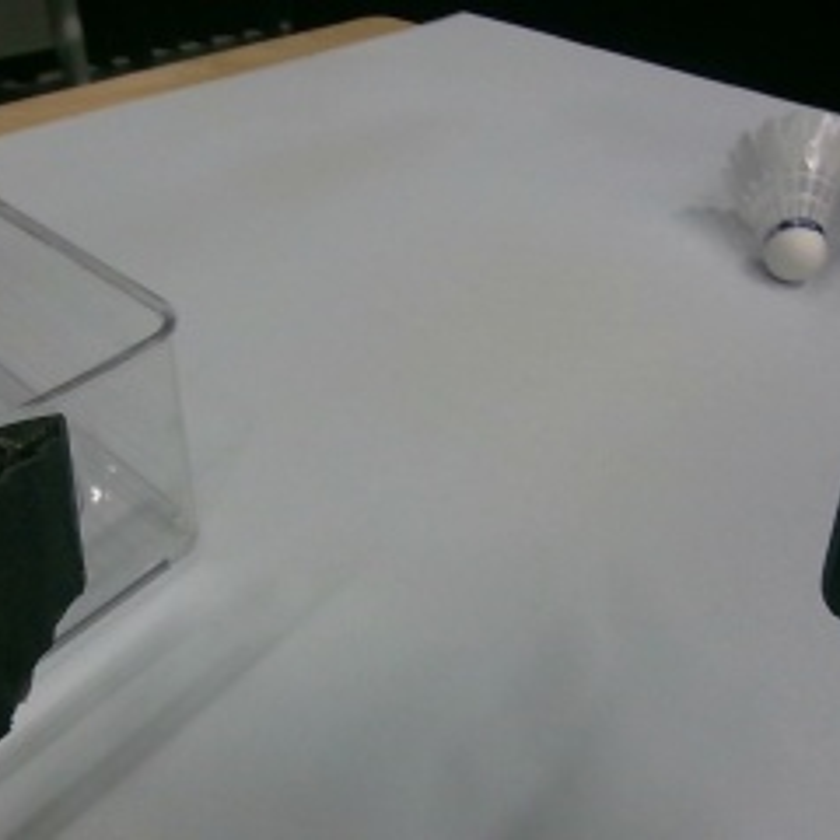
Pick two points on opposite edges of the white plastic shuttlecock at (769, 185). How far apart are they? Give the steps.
Actual size ~ 5.3 cm
Endpoints: (730, 173), (830, 205)
Size in pixels = sqrt((830 - 730)**2 + (205 - 173)**2) = 105 px
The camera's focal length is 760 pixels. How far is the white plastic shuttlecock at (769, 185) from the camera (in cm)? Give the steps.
Distance from the camera = focal length * actual size / size in pixels = 760 * 5.3 / 105 = 38.4 cm
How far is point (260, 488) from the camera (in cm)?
24.2
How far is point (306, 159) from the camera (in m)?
0.431
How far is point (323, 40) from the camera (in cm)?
60.6
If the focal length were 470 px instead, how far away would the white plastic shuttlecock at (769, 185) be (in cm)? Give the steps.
Distance from the camera = focal length * actual size / size in pixels = 470 * 5.3 / 105 = 23.7 cm
